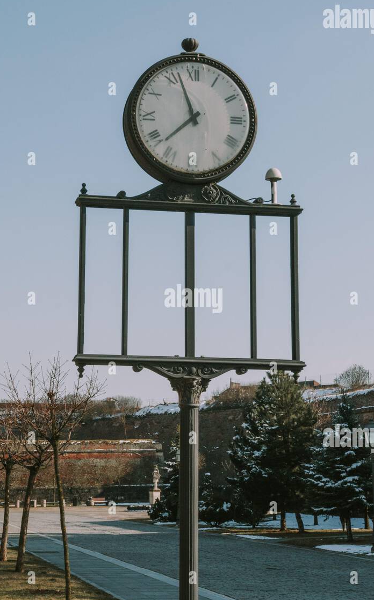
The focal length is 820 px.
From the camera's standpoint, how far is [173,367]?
8.86 meters

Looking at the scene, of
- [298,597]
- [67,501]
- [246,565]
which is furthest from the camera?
[67,501]

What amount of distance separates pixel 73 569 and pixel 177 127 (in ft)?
48.2

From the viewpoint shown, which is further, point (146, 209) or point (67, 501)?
point (67, 501)

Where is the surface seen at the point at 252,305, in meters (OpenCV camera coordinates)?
(0.74, 0.07, 9.28)

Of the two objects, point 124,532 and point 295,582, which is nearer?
point 295,582

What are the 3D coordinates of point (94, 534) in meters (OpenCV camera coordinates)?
(-3.92, 9.90, 34.26)

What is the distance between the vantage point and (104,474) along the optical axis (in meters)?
78.5

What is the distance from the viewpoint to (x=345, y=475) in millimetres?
31454

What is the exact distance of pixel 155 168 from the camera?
899 cm

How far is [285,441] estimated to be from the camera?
36483 millimetres

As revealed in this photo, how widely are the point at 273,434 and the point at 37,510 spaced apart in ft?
94.3

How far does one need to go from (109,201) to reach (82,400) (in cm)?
834

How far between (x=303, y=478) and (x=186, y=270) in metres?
27.9

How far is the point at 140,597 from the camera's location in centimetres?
1553

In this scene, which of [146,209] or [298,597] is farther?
[298,597]

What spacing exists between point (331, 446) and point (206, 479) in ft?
47.5

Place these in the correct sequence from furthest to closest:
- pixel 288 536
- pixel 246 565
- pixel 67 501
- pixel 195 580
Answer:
pixel 67 501
pixel 288 536
pixel 246 565
pixel 195 580

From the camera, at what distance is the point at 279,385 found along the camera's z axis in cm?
3771

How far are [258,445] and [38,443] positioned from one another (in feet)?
62.2

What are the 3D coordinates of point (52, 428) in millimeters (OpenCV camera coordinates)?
(-2169, 2086, 13173)

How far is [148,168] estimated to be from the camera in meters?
9.07

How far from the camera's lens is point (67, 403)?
21767mm
